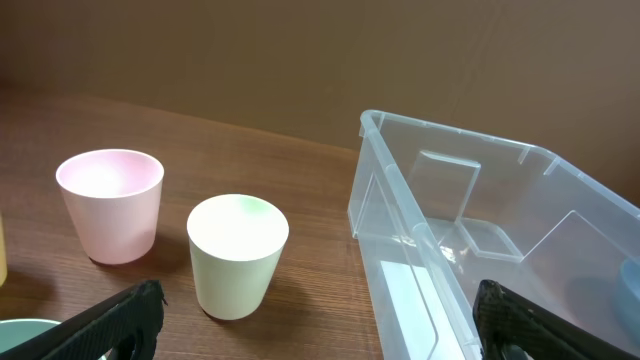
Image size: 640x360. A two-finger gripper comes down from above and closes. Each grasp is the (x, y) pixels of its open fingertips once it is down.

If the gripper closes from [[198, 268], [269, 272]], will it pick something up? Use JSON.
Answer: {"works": false, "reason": "too_narrow"}

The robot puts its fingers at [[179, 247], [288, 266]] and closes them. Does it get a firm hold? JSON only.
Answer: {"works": true}

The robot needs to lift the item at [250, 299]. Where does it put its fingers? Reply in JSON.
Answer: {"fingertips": [[177, 247], [291, 256]]}

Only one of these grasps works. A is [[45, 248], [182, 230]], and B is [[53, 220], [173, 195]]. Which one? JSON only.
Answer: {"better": "B", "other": "slips"}

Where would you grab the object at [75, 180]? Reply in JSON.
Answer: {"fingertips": [[51, 206], [171, 194]]}

